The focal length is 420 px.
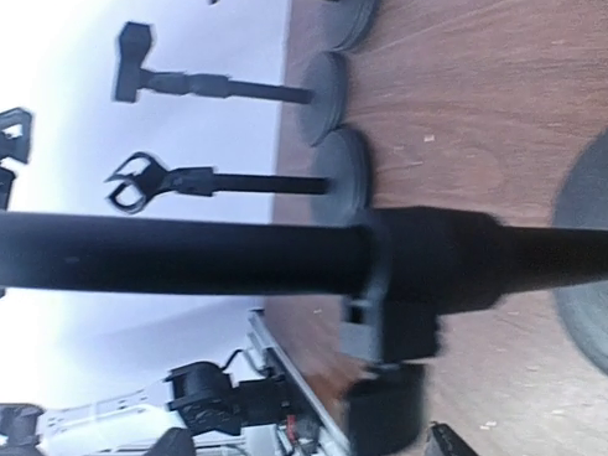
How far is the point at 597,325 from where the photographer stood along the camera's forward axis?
14.4 centimetres

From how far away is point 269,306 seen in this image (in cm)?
63.1

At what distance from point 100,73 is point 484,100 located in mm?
564

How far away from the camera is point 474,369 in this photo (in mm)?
232

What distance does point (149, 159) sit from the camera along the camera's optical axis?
33.2cm

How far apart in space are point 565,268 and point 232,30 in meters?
0.651

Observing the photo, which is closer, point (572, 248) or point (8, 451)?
point (572, 248)

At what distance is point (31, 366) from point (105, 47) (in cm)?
55.4

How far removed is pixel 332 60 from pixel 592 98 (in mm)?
289

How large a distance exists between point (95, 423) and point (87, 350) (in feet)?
0.802

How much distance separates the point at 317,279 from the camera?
0.068 m

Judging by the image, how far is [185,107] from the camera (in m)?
0.624

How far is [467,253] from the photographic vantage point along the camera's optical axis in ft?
0.237

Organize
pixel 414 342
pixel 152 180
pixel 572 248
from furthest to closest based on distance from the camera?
pixel 152 180, pixel 572 248, pixel 414 342

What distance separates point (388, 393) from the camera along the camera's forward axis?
0.223 feet

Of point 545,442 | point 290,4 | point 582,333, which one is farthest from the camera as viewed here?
point 290,4

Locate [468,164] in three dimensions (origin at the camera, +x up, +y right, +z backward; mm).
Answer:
(39, 102, -246)

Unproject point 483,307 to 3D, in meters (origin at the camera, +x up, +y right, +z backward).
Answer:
(-0.016, 0.036, -0.078)

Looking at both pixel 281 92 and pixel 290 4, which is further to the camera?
pixel 290 4

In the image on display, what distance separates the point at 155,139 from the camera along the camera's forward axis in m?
0.618

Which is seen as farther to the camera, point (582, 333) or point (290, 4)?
point (290, 4)

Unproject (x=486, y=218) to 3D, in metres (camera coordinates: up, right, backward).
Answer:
(0.002, 0.037, -0.079)
